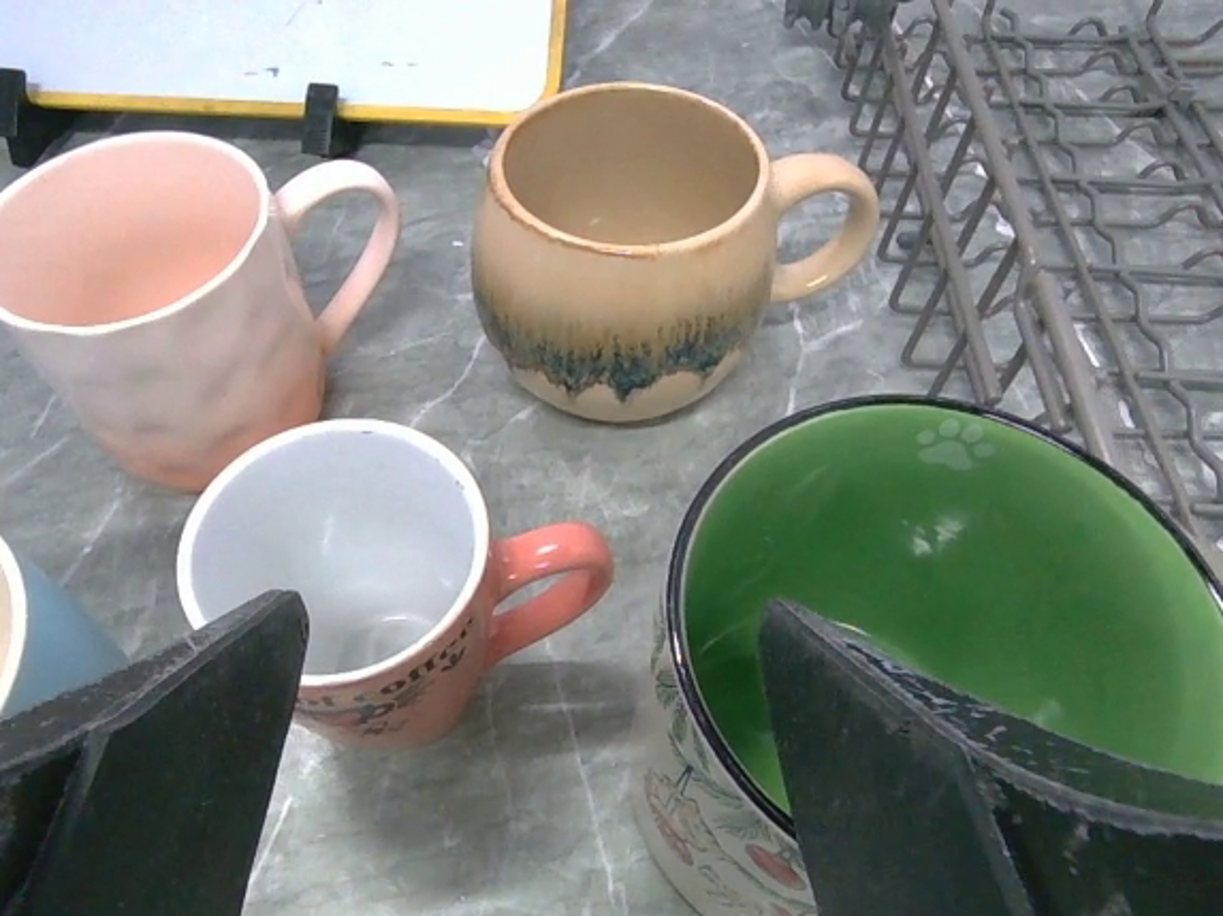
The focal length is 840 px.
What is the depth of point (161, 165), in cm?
27.0
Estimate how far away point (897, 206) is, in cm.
35.9
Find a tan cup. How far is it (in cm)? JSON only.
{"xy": [628, 272], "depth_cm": 23.3}
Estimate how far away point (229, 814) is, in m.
0.114
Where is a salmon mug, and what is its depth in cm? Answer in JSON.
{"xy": [135, 265], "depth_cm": 28.8}
